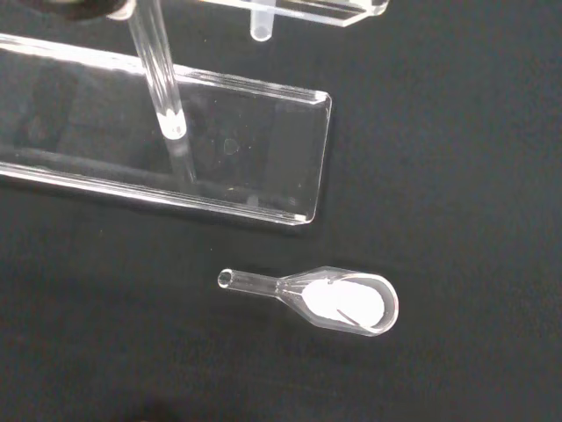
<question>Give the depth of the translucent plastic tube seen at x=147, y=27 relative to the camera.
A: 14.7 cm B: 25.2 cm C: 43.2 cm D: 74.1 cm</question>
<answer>B</answer>
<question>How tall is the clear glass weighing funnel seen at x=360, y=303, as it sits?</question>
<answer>1.9 cm.</answer>
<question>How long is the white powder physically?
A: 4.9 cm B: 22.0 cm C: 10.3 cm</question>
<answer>A</answer>
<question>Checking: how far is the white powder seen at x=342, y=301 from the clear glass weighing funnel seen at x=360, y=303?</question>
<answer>1.1 cm.</answer>
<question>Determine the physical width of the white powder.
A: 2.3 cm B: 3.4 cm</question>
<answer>A</answer>
